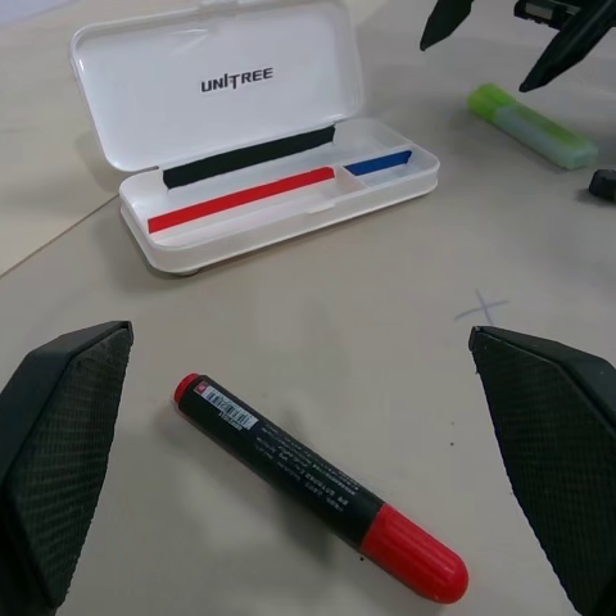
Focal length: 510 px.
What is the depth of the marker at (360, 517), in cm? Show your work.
Real size ~ 12.2 cm
Edge pixels: (178, 388), (464, 592)
Size in pixels = sqrt((464 - 178)**2 + (592 - 388)**2) = 351 px
Distance from the camera = focal length * real size / size in pixels = 510 * 12.2 / 351 = 17.7 cm
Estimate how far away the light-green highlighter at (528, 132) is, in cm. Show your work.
Real size ~ 2.4 cm
Edge pixels: (522, 143), (539, 114)
Size in pixels = sqrt((539 - 522)**2 + (143 - 114)**2) = 34 px
Distance from the camera = focal length * real size / size in pixels = 510 * 2.4 / 34 = 36.0 cm
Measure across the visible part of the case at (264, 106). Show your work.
Real size ~ 18.6 cm
Edge pixels: (108, 159), (361, 74)
Size in pixels = sqrt((361 - 108)**2 + (159 - 74)**2) = 267 px
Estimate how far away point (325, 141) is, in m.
0.365
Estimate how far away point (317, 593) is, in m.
0.166
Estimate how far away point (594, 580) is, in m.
0.066
